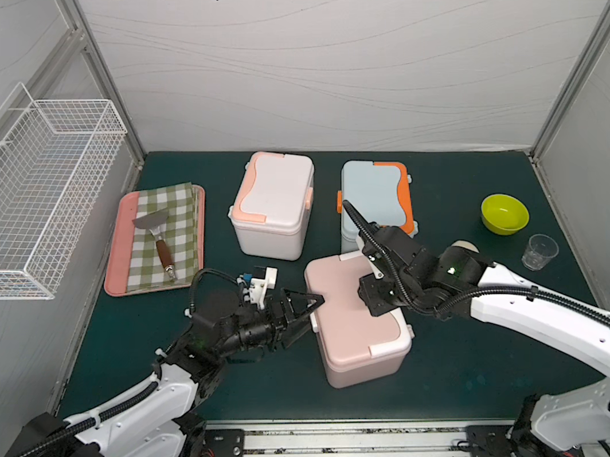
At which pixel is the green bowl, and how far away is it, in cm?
(503, 214), 108.3 cm
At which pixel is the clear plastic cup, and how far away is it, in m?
(540, 248), 0.997 m
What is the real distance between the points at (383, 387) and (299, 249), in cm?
34.5
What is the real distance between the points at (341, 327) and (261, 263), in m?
0.354
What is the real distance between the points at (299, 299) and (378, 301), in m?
0.142
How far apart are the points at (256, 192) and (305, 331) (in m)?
0.330
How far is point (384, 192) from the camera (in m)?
0.955
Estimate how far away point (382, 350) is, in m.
0.730
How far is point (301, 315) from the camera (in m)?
0.702
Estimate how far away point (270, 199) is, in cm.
93.5
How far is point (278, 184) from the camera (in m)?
0.964
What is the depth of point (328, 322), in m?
0.753
